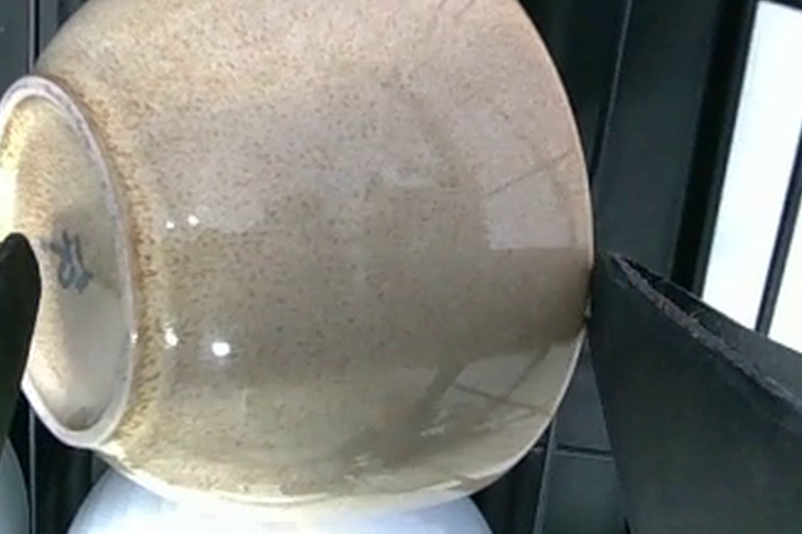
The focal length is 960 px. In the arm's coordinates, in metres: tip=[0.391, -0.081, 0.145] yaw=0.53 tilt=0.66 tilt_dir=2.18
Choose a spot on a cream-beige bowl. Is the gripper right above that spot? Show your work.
Cream-beige bowl: at (290, 175)
Going straight down, the gripper lands at: (311, 271)
Offset right in the image ≈ -0.001 m
Offset up in the image ≈ 0.019 m
Image right, in the arm's axes = (cos(yaw), sin(yaw)) = (cos(0.53), sin(0.53)) = (0.863, 0.506)
Image up, in the arm's axes = (-sin(yaw), cos(yaw)) = (-0.506, 0.863)
Move = offset right · image right + offset up · image up = -0.001 · (0.863, 0.506) + 0.019 · (-0.506, 0.863) = (-0.010, 0.016) m
New position = tip + move = (0.391, -0.081) + (-0.010, 0.016) = (0.381, -0.065) m
Length of the move = √((-0.010)² + 0.016²) = 0.019 m
Lined up (within 0.02 m)? 0.019 < 0.02, so yes
